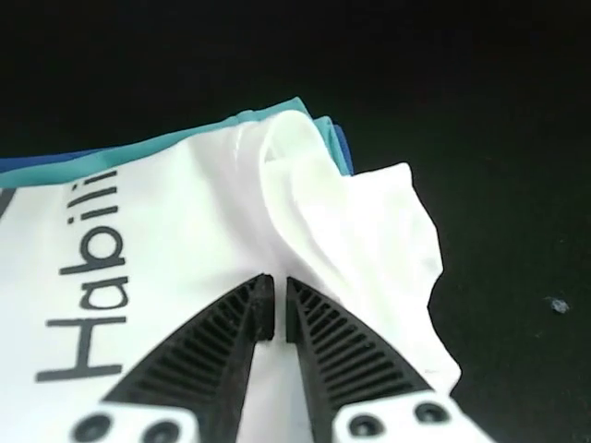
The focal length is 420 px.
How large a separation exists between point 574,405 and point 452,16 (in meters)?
0.214

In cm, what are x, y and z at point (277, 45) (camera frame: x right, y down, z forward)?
(-1.5, -9.3, 21.9)

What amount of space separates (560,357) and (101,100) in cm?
23.6

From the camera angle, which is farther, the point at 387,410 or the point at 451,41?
the point at 451,41

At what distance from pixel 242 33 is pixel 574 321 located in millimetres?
213

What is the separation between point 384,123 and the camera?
0.212 metres

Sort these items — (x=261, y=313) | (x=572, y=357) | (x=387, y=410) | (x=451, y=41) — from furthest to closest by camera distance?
(x=451, y=41) → (x=572, y=357) → (x=261, y=313) → (x=387, y=410)

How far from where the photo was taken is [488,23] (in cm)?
25.1

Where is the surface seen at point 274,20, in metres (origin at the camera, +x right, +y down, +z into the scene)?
(-0.017, -0.108, 0.225)

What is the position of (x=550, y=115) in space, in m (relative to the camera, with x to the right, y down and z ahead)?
(0.135, -0.058, 0.230)

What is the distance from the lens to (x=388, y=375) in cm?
8.8

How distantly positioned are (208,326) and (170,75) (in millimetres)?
146

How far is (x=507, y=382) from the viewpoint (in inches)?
6.83

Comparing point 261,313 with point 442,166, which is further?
point 442,166

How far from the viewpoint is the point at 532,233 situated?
0.661 ft

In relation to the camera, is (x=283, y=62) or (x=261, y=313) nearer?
(x=261, y=313)

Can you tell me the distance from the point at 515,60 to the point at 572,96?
0.038 m

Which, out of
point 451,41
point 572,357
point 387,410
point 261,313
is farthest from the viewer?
point 451,41

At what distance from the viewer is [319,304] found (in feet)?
0.371

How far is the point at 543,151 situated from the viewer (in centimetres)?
22.0

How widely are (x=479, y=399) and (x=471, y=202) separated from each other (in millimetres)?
88

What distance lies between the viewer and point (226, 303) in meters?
0.112

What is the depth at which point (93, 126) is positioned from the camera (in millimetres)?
188
